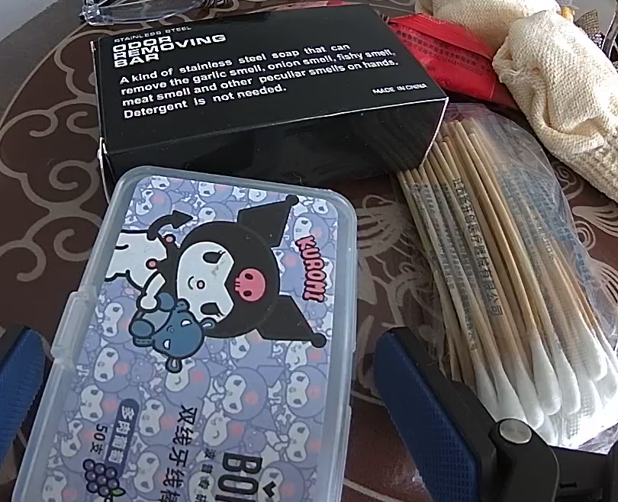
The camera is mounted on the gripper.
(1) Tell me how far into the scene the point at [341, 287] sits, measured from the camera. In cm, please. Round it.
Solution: 10 cm.
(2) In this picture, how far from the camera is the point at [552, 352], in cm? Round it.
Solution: 11 cm.
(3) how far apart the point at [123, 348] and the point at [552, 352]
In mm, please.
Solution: 100 mm.
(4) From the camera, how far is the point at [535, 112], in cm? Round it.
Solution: 17 cm.
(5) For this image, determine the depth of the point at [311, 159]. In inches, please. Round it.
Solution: 5 in.
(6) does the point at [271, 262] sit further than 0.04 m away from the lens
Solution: Yes.
